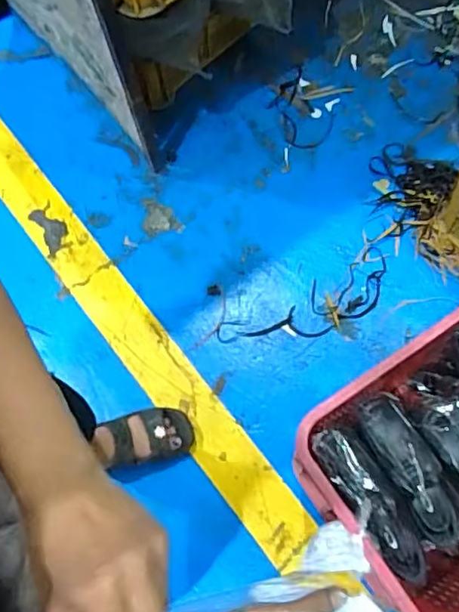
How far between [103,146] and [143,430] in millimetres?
677

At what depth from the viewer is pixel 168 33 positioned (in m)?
1.192

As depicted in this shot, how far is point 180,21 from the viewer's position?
1158mm

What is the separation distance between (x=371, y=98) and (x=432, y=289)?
0.537 metres

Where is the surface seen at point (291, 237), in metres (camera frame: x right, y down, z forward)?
(0.143, -0.155, 1.303)

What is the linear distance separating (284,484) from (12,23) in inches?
49.17

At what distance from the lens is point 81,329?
125.6cm

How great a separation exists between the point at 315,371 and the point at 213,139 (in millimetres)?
603

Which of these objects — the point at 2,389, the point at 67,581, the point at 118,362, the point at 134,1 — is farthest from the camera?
the point at 118,362

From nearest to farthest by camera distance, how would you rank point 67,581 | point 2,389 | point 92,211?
point 67,581 < point 2,389 < point 92,211

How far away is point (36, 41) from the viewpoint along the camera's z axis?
4.798ft

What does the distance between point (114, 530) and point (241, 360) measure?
2.945 ft

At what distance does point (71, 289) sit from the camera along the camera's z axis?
1.281 metres

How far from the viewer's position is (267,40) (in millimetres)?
1472

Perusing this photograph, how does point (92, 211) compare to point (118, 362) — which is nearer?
point (118, 362)

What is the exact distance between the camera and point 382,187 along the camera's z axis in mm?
1331

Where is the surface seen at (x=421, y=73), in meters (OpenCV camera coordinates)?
(0.509, -0.614, 1.475)

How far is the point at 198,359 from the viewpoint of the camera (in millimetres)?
1215

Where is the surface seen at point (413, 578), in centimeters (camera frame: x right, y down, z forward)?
(26.5, 39.3, 79.3)

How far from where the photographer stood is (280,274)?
1.269 m

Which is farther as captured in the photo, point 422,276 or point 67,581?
point 422,276

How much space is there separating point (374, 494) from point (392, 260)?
0.626 meters

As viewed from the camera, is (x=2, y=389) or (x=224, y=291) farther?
(x=224, y=291)
